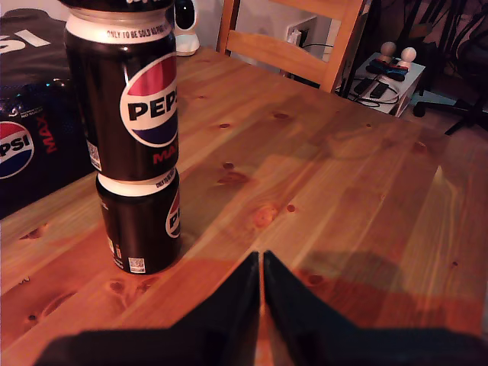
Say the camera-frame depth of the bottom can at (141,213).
10.6 inches
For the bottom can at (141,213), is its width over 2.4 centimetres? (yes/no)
yes
